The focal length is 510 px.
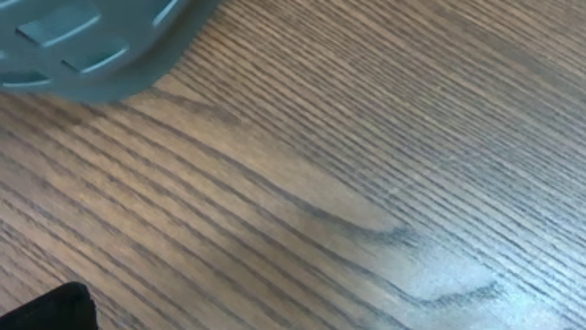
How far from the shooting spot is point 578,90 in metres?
0.197

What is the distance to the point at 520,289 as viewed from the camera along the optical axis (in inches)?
7.10

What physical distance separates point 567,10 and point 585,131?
0.185 ft

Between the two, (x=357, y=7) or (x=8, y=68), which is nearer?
(x=8, y=68)

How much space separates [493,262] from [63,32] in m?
0.160

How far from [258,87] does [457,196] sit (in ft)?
0.300

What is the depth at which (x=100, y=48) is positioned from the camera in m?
0.162

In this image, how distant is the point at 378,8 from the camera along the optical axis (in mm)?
217

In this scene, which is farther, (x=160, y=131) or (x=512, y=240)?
(x=160, y=131)

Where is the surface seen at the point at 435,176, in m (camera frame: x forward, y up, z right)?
(0.195, -0.004, 0.055)

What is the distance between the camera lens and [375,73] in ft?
0.686

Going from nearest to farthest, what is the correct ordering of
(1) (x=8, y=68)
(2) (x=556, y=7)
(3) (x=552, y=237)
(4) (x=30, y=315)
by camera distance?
(4) (x=30, y=315) → (1) (x=8, y=68) → (3) (x=552, y=237) → (2) (x=556, y=7)

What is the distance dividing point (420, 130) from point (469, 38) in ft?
0.155

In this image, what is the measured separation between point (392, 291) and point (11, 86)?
0.486ft

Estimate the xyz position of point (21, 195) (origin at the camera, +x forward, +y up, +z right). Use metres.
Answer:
(0.213, -0.011, -0.104)

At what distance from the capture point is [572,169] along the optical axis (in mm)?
189

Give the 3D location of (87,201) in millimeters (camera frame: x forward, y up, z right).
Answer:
(210, -13, -78)

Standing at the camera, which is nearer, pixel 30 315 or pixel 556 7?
pixel 30 315

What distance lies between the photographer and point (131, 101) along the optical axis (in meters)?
0.218

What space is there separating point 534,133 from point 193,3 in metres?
0.144

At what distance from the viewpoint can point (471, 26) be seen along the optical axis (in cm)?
21.0

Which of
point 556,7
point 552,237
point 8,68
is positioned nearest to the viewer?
point 8,68

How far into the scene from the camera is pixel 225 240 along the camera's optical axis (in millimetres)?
199
